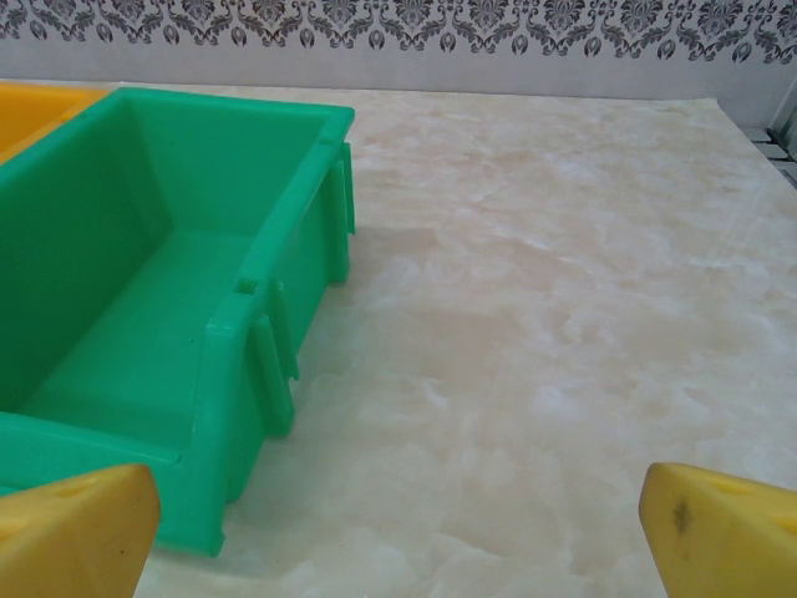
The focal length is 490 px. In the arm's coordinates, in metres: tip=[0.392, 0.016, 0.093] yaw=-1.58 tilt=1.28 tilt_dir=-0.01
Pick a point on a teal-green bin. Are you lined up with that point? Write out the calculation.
Teal-green bin: at (151, 298)
Spot straight below the gripper: below the image
Gap right in the image: about -0.124 m
Gap up in the image: about 0.137 m
Image right, in the arm's axes = (cos(yaw), sin(yaw)) = (cos(-1.58), sin(-1.58)) = (-0.009, -1.000)
Image up, in the arm's axes = (-sin(yaw), cos(yaw)) = (1.000, -0.009)
Move = gap right * image right + gap up * image up = -0.124 * (-0.009, -1.000) + 0.137 * (1.000, -0.009) = (0.138, 0.123) m
Target = tip + move = (0.392, 0.016) + (0.138, 0.123) = (0.530, 0.139) m
Length of the move = sqrt(0.138^2 + 0.123^2) = 0.185 m
Lined up (within 0.02 m)? 0.185 >= 0.02, so no
